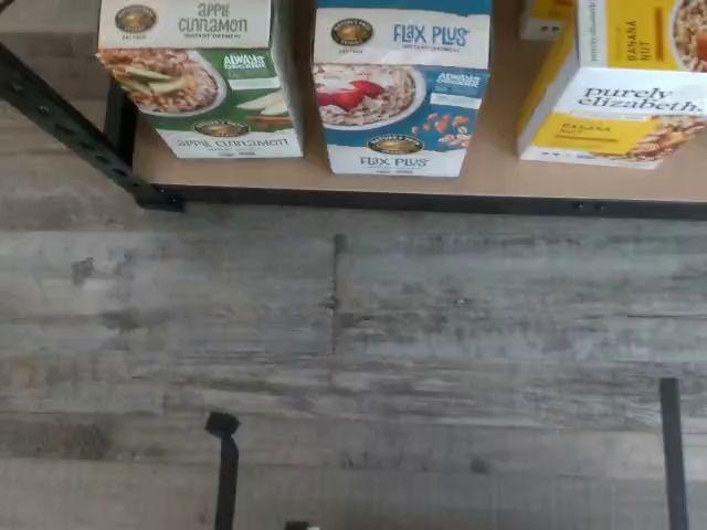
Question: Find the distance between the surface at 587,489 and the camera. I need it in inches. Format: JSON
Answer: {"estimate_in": 26.8}

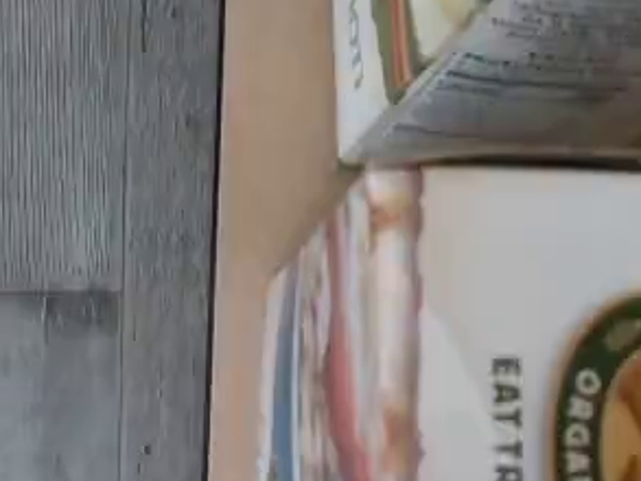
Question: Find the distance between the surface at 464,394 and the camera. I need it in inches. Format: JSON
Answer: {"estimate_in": 4.8}

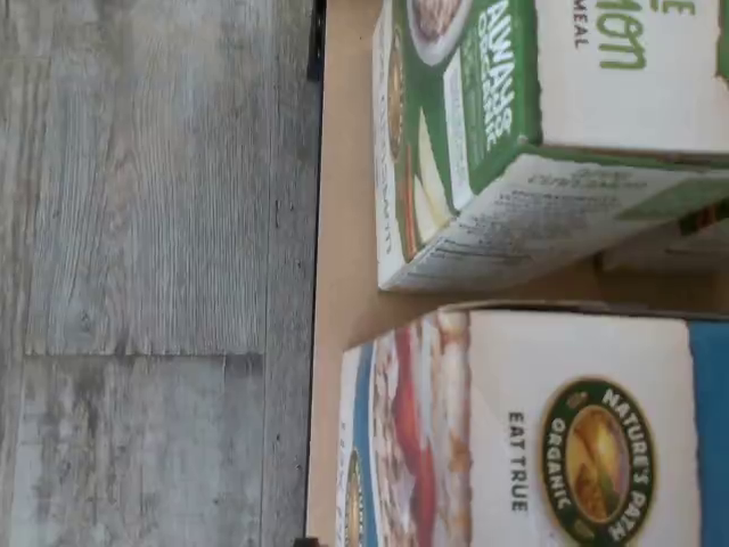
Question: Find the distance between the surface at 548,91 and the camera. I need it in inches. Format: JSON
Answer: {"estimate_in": 5.2}

